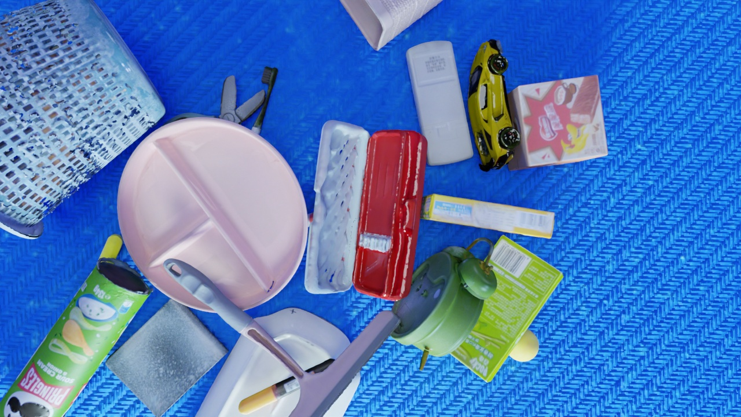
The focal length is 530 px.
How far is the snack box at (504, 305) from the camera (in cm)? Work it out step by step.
Opposite edges: (533, 253), (460, 362)
Real span ~ 15.8 cm
Apparent span = sqrt((533 - 460)**2 + (362 - 253)**2) = 131 px
Distance = focal length * real span / apparent span = 530 * 15.8 / 131 = 63.9 cm
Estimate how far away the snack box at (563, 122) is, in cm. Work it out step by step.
Opposite edges: (508, 163), (607, 149)
Real span ~ 11.9 cm
Apparent span = sqrt((607 - 508)**2 + (163 - 149)**2) = 100 px
Distance = focal length * real span / apparent span = 530 * 11.9 / 100 = 63.1 cm
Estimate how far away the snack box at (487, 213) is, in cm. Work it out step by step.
Opposite edges: (422, 205), (553, 225)
Real span ~ 15.5 cm
Apparent span = sqrt((553 - 422)**2 + (225 - 205)**2) = 133 px
Distance = focal length * real span / apparent span = 530 * 15.5 / 133 = 61.8 cm
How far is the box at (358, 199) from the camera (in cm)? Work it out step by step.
Opposite edges: (379, 130), (361, 293)
Real span ~ 18.8 cm
Apparent span = sqrt((379 - 361)**2 + (293 - 130)**2) = 164 px
Distance = focal length * real span / apparent span = 530 * 18.8 / 164 = 60.8 cm
